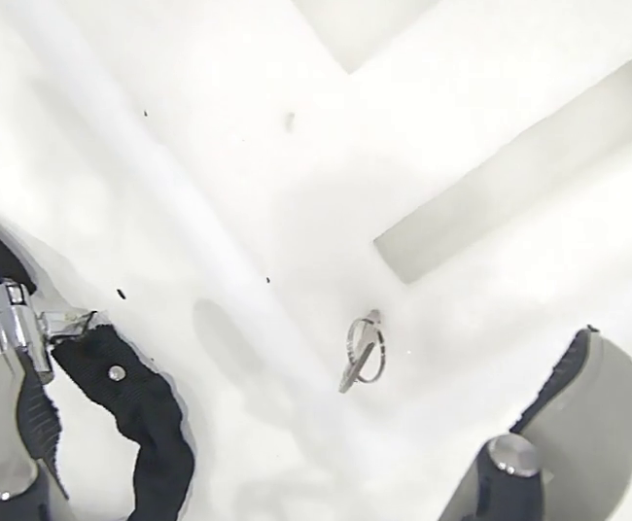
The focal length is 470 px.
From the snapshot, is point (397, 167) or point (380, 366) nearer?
point (397, 167)

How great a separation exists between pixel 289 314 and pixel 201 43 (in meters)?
0.109

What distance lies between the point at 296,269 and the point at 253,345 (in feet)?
0.136

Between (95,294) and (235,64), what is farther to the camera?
(95,294)

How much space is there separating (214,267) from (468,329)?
11.3 centimetres

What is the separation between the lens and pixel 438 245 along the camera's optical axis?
0.159 metres

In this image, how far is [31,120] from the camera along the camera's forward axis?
0.690 ft

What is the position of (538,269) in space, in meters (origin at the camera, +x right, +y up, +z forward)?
(0.072, -0.004, 0.157)

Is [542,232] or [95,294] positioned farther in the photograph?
[95,294]

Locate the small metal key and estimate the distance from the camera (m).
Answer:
(362, 350), 0.203 m

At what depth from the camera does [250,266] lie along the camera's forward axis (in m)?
0.206

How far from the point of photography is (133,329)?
0.219 m

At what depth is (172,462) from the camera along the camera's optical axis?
0.209m

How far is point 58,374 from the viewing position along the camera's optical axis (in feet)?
0.753

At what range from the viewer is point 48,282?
0.222 m

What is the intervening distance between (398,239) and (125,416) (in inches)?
5.90

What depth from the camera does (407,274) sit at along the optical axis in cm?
19.5

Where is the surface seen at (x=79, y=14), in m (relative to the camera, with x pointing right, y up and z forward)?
(-0.101, 0.104, 0.201)
